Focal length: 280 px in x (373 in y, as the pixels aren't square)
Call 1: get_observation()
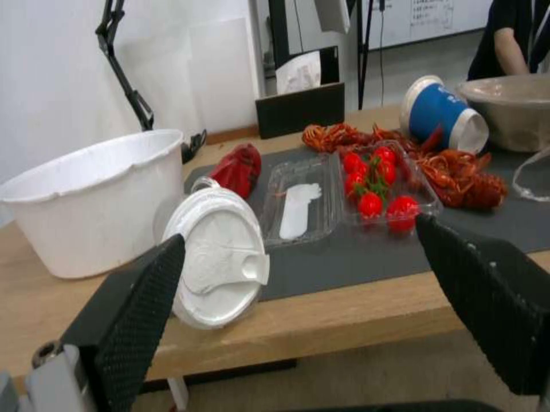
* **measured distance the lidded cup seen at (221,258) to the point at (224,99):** 62.8 centimetres.
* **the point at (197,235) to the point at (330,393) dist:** 99.9 centimetres.
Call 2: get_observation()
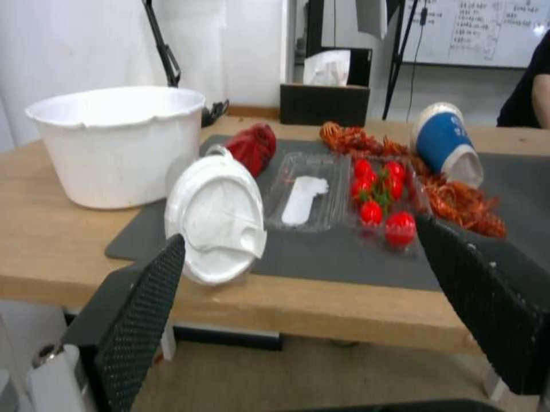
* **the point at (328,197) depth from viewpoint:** 39.1 centimetres.
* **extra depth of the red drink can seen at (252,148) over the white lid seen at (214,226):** 19.9 centimetres.
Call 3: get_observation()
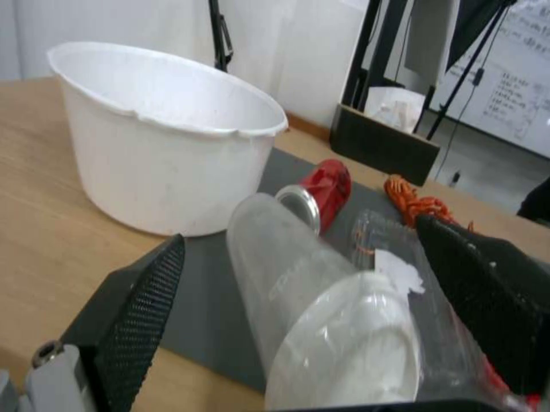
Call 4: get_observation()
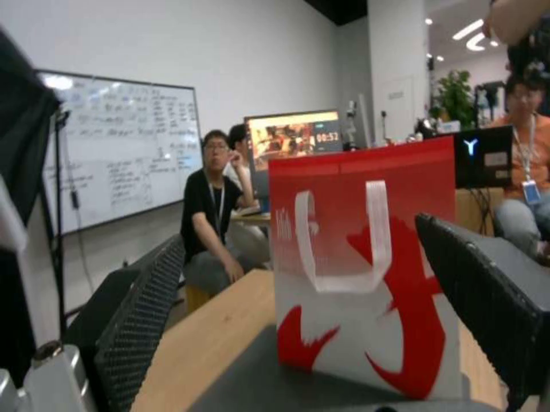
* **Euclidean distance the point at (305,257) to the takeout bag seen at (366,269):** 9.0 centimetres.
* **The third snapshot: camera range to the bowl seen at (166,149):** 21.1 centimetres.
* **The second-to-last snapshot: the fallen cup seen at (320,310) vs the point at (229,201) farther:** The point at (229,201).
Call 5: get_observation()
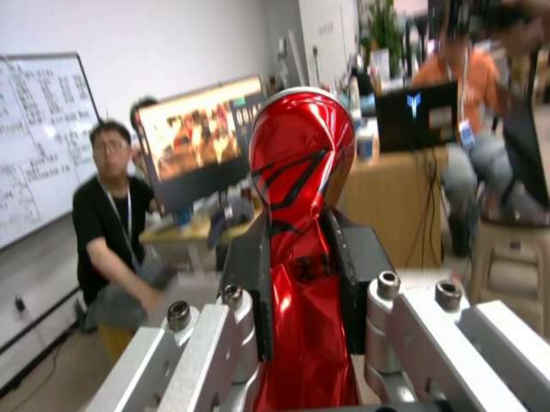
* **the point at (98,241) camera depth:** 137.7 centimetres.
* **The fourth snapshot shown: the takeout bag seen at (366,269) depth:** 39.5 centimetres.
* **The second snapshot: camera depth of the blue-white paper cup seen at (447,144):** 42.2 centimetres.
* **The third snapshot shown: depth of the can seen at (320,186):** 31.5 centimetres.
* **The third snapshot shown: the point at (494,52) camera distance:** 213.5 centimetres.
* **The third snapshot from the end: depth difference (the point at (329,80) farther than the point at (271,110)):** 32.8 centimetres.
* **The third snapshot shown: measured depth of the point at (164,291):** 10.1 centimetres.
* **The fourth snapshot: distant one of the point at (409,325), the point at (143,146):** The point at (143,146).
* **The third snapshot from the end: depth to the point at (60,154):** 31.5 centimetres.
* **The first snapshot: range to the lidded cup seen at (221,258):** 21.9 centimetres.
